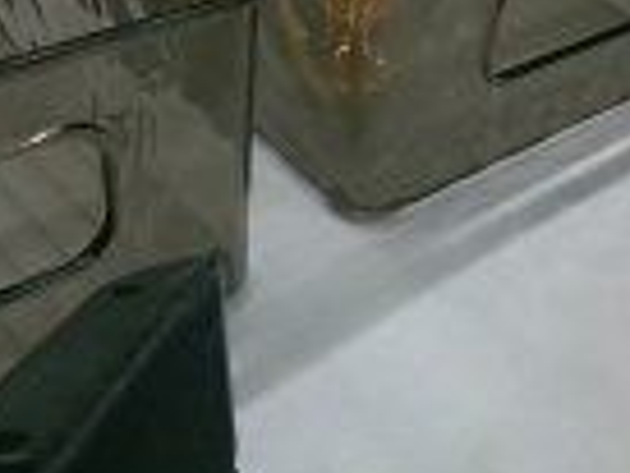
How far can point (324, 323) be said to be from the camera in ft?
0.737

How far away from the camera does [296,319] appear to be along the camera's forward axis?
0.225 meters

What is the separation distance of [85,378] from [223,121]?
0.116 meters

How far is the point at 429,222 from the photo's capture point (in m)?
0.251

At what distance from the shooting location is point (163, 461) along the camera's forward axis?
0.084 metres

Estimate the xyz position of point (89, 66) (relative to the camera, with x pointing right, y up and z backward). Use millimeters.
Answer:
(-33, 26, -162)

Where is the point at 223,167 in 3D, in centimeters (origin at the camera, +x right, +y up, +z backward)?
(-1.6, 1.3, -19.7)

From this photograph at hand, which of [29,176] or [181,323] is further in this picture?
[29,176]

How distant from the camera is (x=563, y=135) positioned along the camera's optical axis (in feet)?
0.927

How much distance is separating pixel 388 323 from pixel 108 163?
0.077 metres

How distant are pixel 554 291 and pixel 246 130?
8.7 centimetres

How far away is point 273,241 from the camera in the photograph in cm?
24.3

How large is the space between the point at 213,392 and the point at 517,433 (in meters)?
0.122

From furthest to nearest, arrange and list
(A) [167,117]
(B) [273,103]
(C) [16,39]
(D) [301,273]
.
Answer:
1. (C) [16,39]
2. (B) [273,103]
3. (D) [301,273]
4. (A) [167,117]

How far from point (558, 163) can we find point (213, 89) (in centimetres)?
12.4

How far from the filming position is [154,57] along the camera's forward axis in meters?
0.170

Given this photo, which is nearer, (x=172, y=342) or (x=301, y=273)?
(x=172, y=342)

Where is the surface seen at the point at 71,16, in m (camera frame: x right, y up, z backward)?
(-0.055, 0.052, -0.248)

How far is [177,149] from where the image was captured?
186 millimetres

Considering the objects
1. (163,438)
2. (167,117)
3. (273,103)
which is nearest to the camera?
(163,438)

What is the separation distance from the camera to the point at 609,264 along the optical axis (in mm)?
244

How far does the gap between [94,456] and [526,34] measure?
0.271m

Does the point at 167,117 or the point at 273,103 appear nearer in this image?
the point at 167,117
